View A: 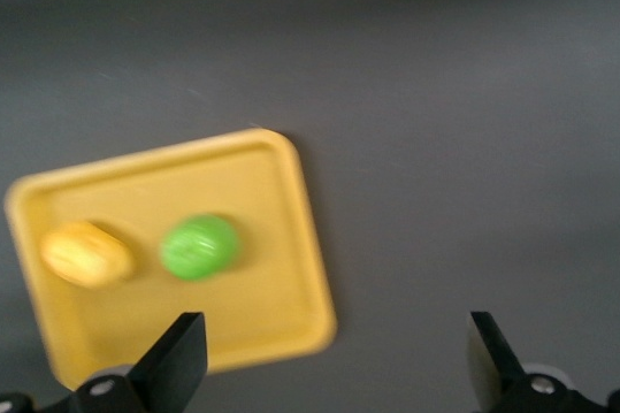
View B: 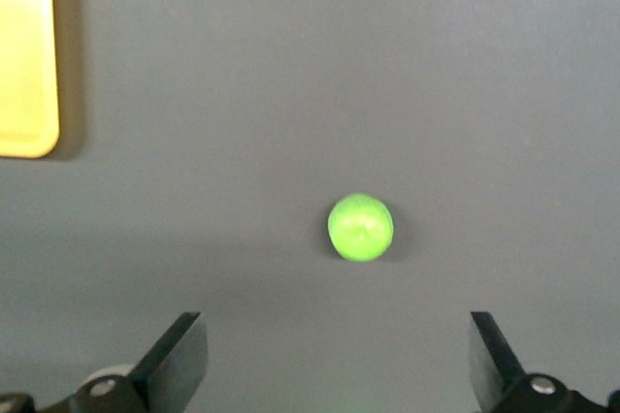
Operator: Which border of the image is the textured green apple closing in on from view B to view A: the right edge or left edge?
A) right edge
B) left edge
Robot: B) left edge
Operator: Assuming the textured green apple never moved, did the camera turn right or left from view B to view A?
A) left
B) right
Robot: B) right
